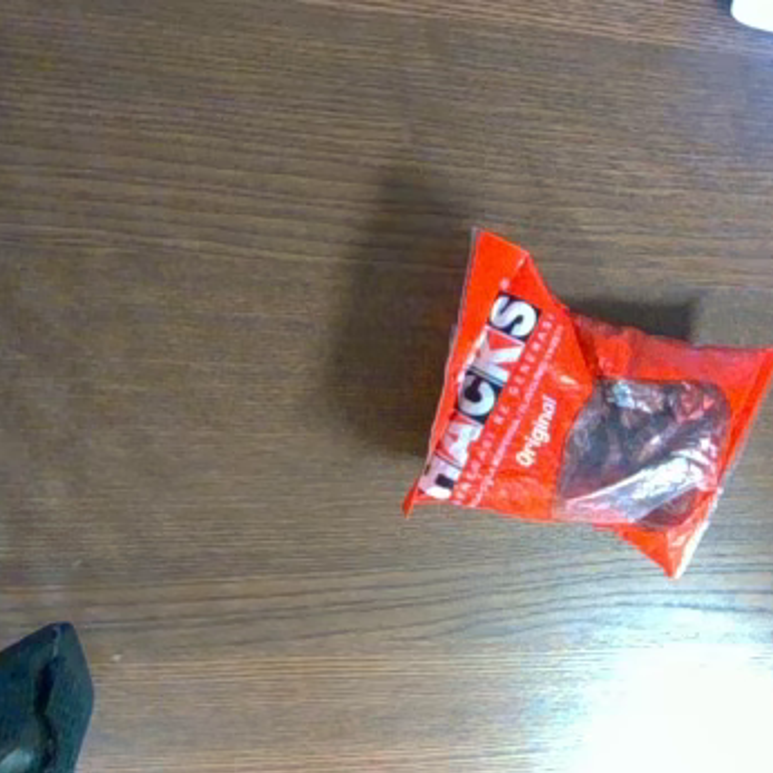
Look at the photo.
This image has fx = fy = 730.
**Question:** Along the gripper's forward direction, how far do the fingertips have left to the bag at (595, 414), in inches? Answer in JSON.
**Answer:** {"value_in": 7.9}

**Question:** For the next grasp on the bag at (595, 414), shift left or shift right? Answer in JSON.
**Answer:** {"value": "right"}

